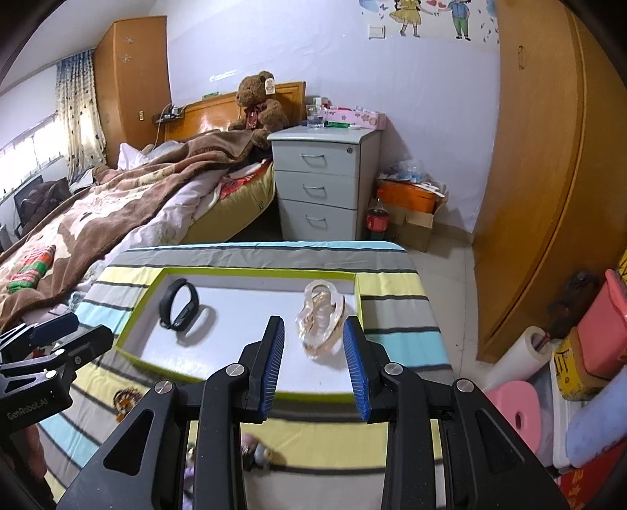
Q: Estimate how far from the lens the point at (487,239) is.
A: About 892 millimeters from the camera.
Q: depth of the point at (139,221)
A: Close to 654 millimeters.
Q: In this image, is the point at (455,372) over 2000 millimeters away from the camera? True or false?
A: false
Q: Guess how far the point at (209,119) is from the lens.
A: Approximately 1459 millimeters.
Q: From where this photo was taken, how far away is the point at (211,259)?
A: 375 millimeters, roughly.
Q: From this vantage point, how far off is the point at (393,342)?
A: Somewhere near 246 millimeters.
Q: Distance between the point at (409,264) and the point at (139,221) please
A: Somewhere around 806 millimeters.
